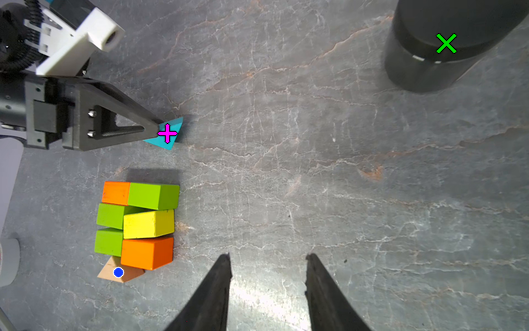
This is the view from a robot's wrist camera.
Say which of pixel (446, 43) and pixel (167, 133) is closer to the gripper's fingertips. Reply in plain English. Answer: Between pixel (446, 43) and pixel (167, 133), the end effector is closest to pixel (446, 43).
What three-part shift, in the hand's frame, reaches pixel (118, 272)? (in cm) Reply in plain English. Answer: The move that takes the tool tip to pixel (118, 272), in its own frame, is 19.3 cm left, 14.2 cm down and 9.1 cm forward.
